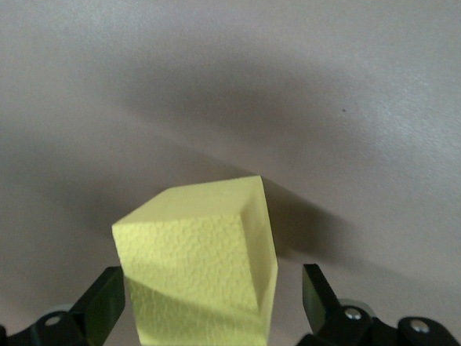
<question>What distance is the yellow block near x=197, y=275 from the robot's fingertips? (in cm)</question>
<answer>4.3 centimetres.</answer>
